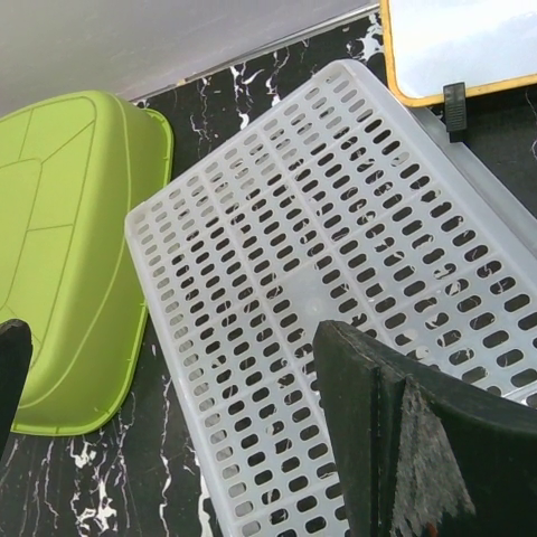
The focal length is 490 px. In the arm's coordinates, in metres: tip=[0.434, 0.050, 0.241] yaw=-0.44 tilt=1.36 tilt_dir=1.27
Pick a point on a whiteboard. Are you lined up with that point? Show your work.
Whiteboard: pixel (498, 45)
Going straight down, the gripper lands at: (307, 394)
Gap right in the picture ≈ 0.138 m
Gap up in the picture ≈ 0.215 m
Picture right, in the arm's axes = (cos(yaw), sin(yaw)) = (cos(-0.44), sin(-0.44)) = (0.905, -0.426)
Picture up, in the arm's axes = (-sin(yaw), cos(yaw)) = (0.426, 0.905)
Move = gap right × picture right + gap up × picture up = 0.138 × (0.905, -0.426) + 0.215 × (0.426, 0.905) = (0.216, 0.136) m
New position = tip + move = (0.434, 0.050) + (0.216, 0.136) = (0.650, 0.186) m
Distance to move = √(0.216² + 0.136²) = 0.255 m
Lined up (within 0.02 m)? 0.255 ≥ 0.02, so no
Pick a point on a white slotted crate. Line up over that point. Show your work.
White slotted crate: pixel (327, 223)
Going straight down, the gripper lands at: (307, 394)
Gap right in the picture ≈ 0.024 m
Gap up in the picture ≈ 0.091 m
Picture right, in the arm's axes = (cos(yaw), sin(yaw)) = (cos(-0.44), sin(-0.44)) = (0.905, -0.426)
Picture up, in the arm's axes = (-sin(yaw), cos(yaw)) = (0.426, 0.905)
Move = gap right × picture right + gap up × picture up = 0.024 × (0.905, -0.426) + 0.091 × (0.426, 0.905) = (0.060, 0.072) m
New position = tip + move = (0.434, 0.050) + (0.060, 0.072) = (0.494, 0.122) m
Distance to move = √(0.060² + 0.072²) = 0.094 m
Lined up already (within 0.02 m)? 0.094 ≥ 0.02, so no
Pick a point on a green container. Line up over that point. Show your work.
Green container: pixel (66, 162)
Going straight down, the gripper lands at: (307, 394)
Gap right in the picture ≈ -0.210 m
Gap up in the picture ≈ 0.239 m
Picture right, in the arm's axes = (cos(yaw), sin(yaw)) = (cos(-0.44), sin(-0.44)) = (0.905, -0.426)
Picture up, in the arm's axes = (-sin(yaw), cos(yaw)) = (0.426, 0.905)
Move = gap right × picture right + gap up × picture up = -0.210 × (0.905, -0.426) + 0.239 × (0.426, 0.905) = (-0.088, 0.306) m
New position = tip + move = (0.434, 0.050) + (-0.088, 0.306) = (0.346, 0.356) m
Distance to move = √((-0.088)² + 0.306²) = 0.318 m
Lined up already (within 0.02 m)? 0.318 ≥ 0.02, so no
